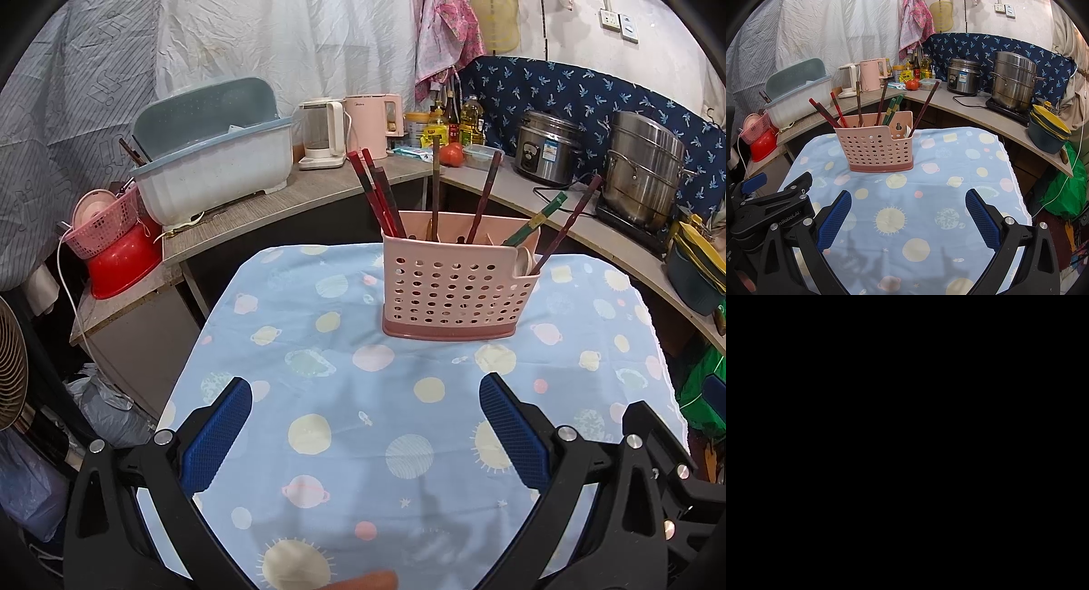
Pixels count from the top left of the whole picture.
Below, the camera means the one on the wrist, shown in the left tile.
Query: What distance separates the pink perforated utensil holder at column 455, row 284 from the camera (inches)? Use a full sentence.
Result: Measured from the camera, the pink perforated utensil holder at column 455, row 284 is 11.2 in away.
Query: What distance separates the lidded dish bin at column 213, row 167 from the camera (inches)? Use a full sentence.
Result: Measured from the camera, the lidded dish bin at column 213, row 167 is 19.6 in away.
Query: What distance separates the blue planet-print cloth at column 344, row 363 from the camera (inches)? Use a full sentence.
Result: Measured from the camera, the blue planet-print cloth at column 344, row 363 is 12.8 in away.
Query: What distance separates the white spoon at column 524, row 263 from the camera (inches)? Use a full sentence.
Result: Measured from the camera, the white spoon at column 524, row 263 is 11.7 in away.
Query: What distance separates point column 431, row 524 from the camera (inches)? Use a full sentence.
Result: Measured from the camera, point column 431, row 524 is 7.1 in away.
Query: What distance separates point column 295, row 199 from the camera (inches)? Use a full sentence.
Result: Measured from the camera, point column 295, row 199 is 23.6 in away.
